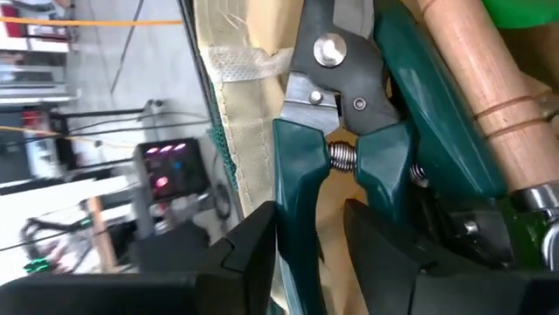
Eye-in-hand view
> Suppose the planner mirrors the frame horizontally. Which side, right or left, holds the wooden tool handle at pixel (476, 55)?
(a) left (b) right
a
> Would a robot that believes the wooden tool handle at pixel (476, 55) is further right than the green handle at pixel (385, 147) in this view be mistaken?
(a) no (b) yes
a
> Sweeping your gaze down the frame from its upper edge, which would you notice first, the green handle at pixel (385, 147) or the wooden tool handle at pixel (476, 55)?
(a) the wooden tool handle (b) the green handle
a
> Sweeping a ruler's edge bottom-to-top across the picture, which object does it meet first, the green handle at pixel (385, 147) or the wooden tool handle at pixel (476, 55)?
(a) the green handle (b) the wooden tool handle
a
